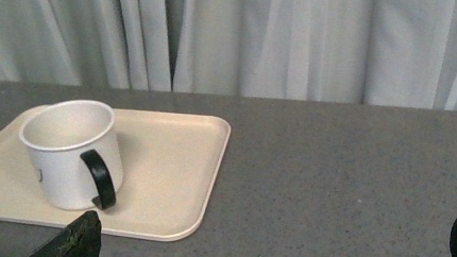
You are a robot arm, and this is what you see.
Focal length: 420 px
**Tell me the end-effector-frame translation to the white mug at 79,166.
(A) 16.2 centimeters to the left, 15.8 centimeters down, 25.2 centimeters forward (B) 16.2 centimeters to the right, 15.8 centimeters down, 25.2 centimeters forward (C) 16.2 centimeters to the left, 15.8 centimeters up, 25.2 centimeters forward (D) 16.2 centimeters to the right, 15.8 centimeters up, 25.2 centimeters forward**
(A)

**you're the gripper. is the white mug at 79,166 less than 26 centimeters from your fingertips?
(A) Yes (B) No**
(B)

